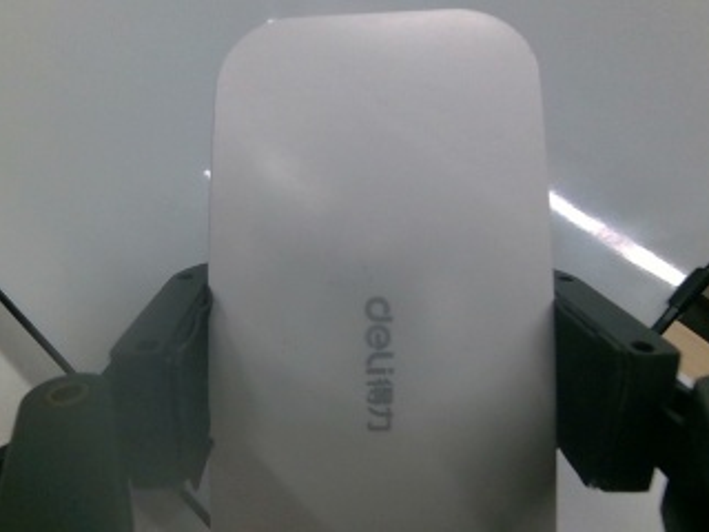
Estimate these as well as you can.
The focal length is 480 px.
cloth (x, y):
cloth not found
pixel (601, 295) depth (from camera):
3.4 inches
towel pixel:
not in view
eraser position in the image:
(384, 275)
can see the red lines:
no
